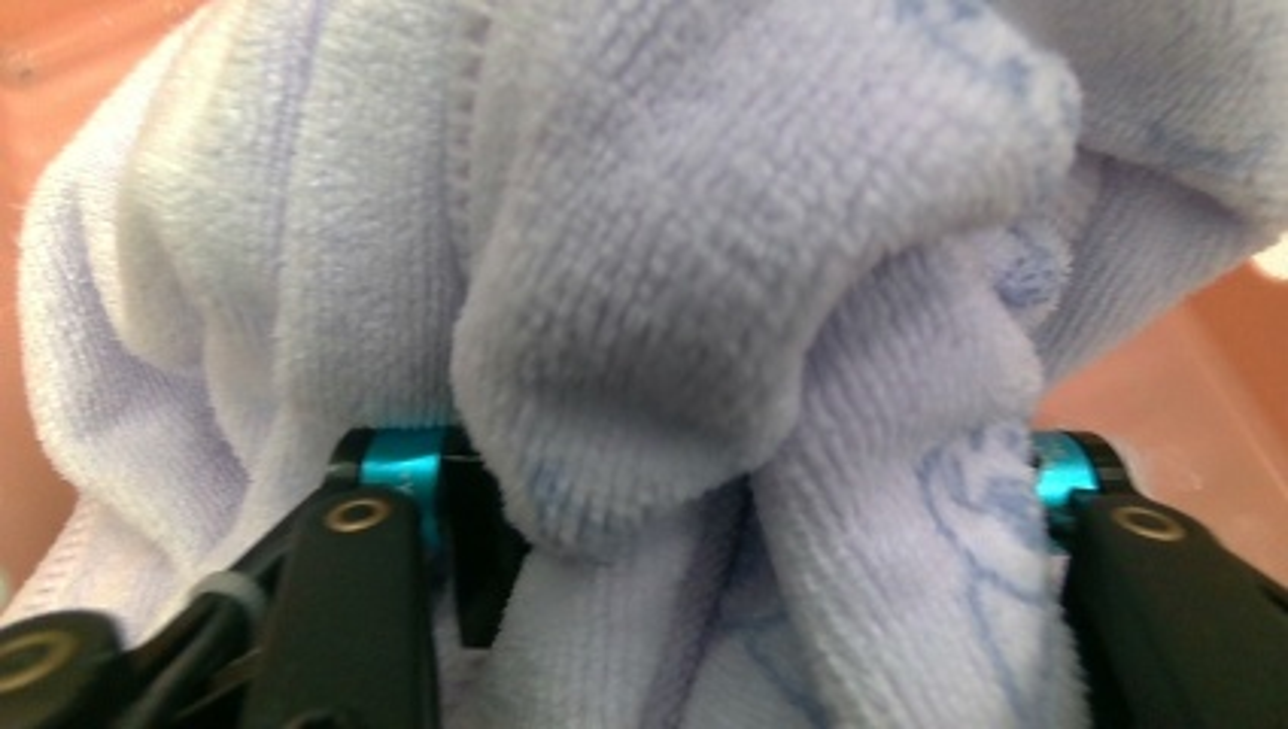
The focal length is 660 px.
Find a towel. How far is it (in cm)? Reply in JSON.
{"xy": [685, 305], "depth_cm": 5.6}
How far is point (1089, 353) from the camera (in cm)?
8.6
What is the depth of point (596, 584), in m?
0.07
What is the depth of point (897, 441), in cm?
6.3
